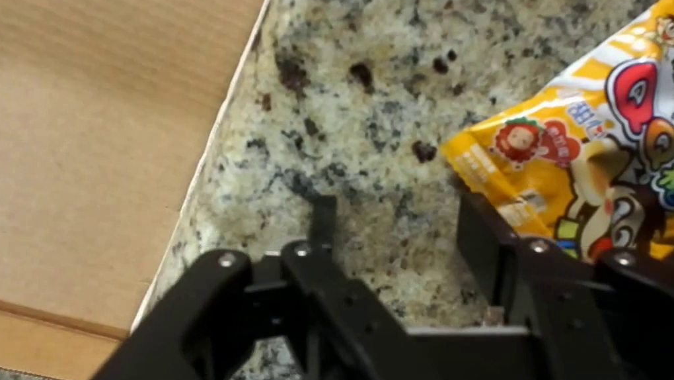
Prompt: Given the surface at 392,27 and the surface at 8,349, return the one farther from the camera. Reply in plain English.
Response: Between the surface at 392,27 and the surface at 8,349, the one lying at greater depth is the surface at 8,349.

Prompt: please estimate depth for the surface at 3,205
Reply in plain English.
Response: The estimated depth of the surface at 3,205 from the camera is 24.3cm.

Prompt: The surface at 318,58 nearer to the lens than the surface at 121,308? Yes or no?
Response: yes

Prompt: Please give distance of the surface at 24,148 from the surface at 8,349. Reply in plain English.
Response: Between the surface at 24,148 and the surface at 8,349, the distance is 10.0cm.

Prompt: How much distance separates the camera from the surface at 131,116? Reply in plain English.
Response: Measured from the camera, the surface at 131,116 is 25.0cm away.

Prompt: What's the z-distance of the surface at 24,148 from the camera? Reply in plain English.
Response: The depth of the surface at 24,148 is 24.1cm.

